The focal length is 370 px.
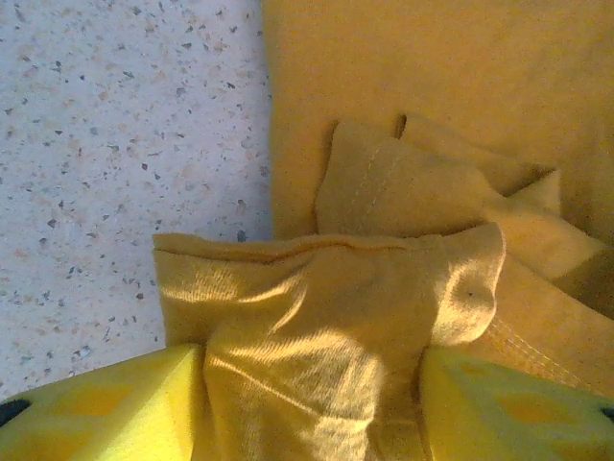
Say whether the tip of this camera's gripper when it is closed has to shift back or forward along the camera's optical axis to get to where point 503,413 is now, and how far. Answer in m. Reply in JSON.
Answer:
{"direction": "back", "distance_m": 0.031}

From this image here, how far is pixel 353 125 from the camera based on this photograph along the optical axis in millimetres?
121

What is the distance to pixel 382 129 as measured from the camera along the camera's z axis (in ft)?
0.412

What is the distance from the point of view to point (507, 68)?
13.3cm

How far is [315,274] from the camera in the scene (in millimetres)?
92

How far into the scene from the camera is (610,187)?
134mm

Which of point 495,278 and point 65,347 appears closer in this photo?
point 495,278

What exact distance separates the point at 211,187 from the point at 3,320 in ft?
0.277

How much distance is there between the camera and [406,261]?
9.4 centimetres

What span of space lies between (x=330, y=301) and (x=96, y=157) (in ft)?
0.311

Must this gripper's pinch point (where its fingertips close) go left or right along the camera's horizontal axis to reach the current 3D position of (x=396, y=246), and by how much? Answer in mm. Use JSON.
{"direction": "right", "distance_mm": 22}

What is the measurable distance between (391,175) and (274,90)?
49 mm

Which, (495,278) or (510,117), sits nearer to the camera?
(495,278)

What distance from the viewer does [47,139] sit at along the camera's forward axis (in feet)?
0.407

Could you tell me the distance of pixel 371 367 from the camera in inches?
3.59

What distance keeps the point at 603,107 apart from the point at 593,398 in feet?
0.386

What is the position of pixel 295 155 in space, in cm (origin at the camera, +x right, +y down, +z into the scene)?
(-0.4, -2.5, 12.4)

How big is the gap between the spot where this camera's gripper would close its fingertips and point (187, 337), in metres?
0.032

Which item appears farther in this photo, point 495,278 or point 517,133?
point 517,133

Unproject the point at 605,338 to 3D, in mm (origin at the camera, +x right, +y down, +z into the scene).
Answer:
(80, 29, 99)

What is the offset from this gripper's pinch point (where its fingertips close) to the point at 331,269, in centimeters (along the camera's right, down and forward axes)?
(0.5, -2.4, 0.0)

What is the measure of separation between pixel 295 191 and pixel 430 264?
0.052m

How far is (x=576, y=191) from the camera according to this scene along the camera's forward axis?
0.443 ft

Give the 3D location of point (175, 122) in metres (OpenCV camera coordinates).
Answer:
(-0.046, -0.037, 0.128)

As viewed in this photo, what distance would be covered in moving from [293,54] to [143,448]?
0.115 meters
